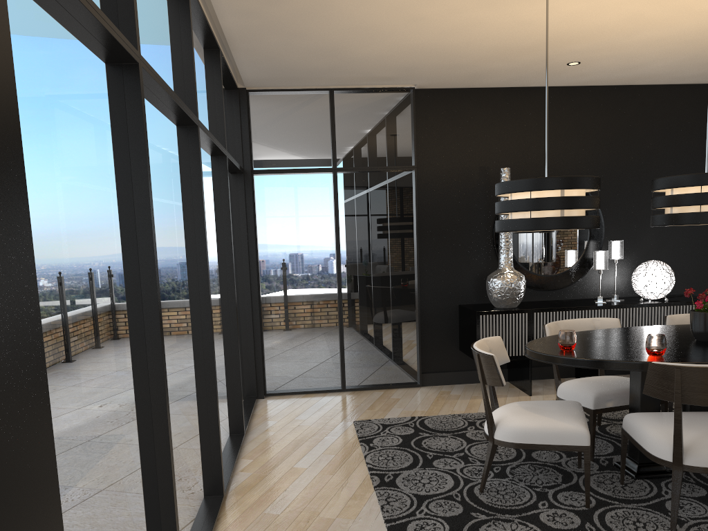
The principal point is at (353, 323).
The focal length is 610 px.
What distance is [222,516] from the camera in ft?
10.5

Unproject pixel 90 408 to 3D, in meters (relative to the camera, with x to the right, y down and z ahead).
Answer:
(-0.69, 0.22, 1.60)

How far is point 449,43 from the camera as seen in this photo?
4.26 m

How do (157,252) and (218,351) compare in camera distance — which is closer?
(157,252)

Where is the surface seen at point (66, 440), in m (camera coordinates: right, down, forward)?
(-0.68, 0.27, 1.44)

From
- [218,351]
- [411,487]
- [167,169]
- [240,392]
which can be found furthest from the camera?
[240,392]

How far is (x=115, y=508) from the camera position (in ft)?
5.76

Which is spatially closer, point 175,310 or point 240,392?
point 175,310

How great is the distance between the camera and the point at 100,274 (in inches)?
67.8

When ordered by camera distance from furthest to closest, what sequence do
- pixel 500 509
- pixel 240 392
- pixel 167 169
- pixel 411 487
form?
pixel 240 392 → pixel 411 487 → pixel 500 509 → pixel 167 169

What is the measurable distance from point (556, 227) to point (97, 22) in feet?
7.27

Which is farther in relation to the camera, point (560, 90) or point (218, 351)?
point (560, 90)

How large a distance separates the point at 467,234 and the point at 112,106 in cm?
420

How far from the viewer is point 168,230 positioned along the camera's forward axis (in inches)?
102

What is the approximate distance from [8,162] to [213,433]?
2522 mm

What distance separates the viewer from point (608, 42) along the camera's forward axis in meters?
4.36

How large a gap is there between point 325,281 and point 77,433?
13.7 feet

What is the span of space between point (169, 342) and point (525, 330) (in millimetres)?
3530

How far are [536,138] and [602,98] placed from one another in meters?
0.72

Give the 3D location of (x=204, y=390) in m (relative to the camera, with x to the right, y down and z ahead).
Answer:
(-0.79, 0.36, 3.24)

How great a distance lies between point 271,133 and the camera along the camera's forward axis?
17.7 feet

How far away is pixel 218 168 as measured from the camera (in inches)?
164

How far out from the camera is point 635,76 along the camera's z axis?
5351 millimetres
